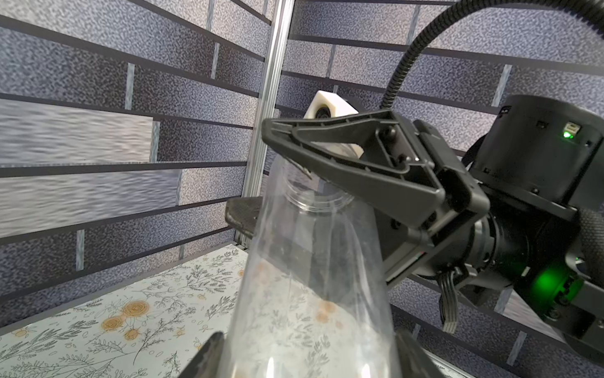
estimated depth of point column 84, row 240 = 19.1in
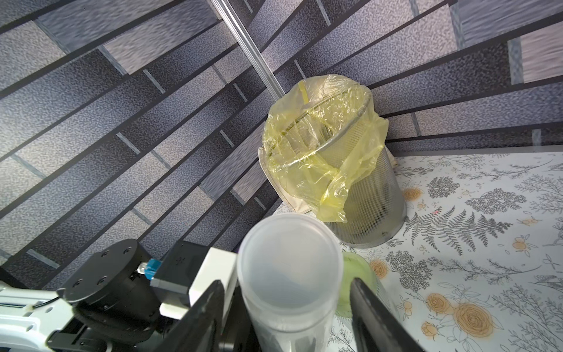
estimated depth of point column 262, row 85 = 30.9in
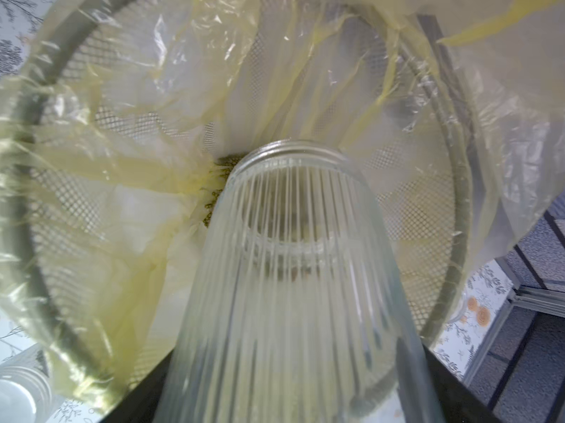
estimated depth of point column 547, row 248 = 17.9in
